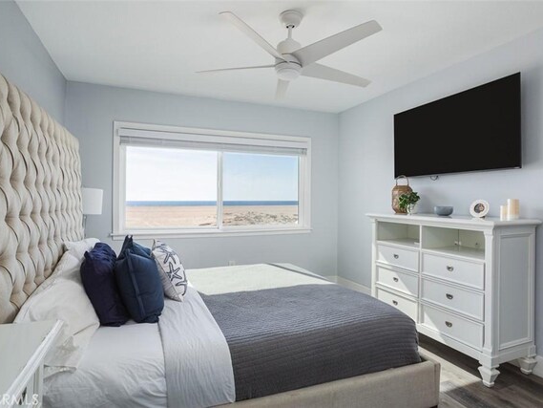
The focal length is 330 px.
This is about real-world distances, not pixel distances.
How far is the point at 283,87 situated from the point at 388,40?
0.90 meters

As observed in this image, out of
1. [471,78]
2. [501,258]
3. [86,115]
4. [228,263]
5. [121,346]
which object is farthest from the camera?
[228,263]

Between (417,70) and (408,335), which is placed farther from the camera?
(417,70)

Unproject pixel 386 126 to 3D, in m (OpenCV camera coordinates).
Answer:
(1.36, -0.92, 3.91)

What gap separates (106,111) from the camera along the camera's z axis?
3.58 meters

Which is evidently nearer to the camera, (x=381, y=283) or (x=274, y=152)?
(x=381, y=283)

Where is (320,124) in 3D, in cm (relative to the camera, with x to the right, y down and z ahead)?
(69, -113, 466)

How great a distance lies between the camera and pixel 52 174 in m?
2.03

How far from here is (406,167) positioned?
11.5 ft

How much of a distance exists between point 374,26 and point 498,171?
1.74 metres

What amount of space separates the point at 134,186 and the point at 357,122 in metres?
2.96

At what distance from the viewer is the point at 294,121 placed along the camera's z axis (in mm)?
4508

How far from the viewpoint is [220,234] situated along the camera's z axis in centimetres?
411

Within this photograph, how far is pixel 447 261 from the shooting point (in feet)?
8.53

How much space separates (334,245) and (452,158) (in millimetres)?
2162

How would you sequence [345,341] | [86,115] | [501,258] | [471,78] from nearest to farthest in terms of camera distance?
[345,341] < [501,258] < [471,78] < [86,115]

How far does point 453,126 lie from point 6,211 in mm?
3285

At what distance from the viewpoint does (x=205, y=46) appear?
265 cm

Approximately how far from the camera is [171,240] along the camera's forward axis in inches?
152

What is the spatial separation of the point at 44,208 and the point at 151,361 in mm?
1118

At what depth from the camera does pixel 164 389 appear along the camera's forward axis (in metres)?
1.35

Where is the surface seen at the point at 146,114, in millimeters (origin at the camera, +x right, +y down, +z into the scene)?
(-1451, -1040, 3736)

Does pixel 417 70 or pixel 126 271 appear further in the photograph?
pixel 417 70
